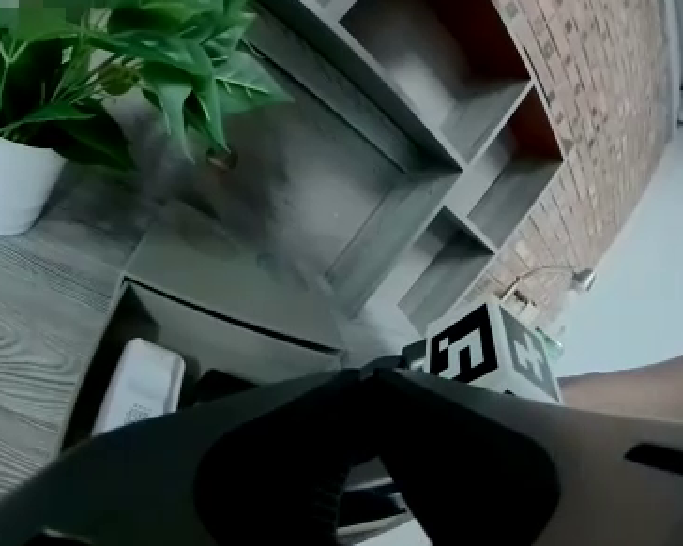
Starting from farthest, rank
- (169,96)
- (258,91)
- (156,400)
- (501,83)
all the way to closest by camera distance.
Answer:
(501,83), (258,91), (156,400), (169,96)

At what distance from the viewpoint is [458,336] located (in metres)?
0.175

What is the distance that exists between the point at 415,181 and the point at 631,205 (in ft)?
5.720

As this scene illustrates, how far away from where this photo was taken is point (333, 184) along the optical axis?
0.503 m

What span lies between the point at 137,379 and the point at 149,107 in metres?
0.373

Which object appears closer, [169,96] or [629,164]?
[169,96]

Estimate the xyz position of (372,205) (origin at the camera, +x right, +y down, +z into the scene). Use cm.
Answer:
(6.2, -13.7, 55.9)

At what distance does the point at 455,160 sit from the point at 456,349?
349mm

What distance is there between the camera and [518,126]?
20.61 inches

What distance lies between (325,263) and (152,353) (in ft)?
1.404

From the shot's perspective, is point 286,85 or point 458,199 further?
point 458,199

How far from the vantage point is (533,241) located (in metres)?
0.903

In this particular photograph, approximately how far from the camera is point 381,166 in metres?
0.510

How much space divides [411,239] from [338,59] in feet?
0.996

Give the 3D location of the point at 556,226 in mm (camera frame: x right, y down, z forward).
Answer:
(835, -165, 914)

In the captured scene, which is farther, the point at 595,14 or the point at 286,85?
the point at 595,14

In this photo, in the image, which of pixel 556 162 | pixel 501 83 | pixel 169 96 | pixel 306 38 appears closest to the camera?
pixel 169 96

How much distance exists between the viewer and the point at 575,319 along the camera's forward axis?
1.421 metres

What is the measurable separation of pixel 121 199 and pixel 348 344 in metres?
0.400

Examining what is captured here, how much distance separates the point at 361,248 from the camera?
0.560 m

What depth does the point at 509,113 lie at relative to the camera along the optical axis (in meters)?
0.384

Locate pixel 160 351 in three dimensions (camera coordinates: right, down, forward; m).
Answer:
(-0.140, 0.063, 0.203)

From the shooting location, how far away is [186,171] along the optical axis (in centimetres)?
40.4
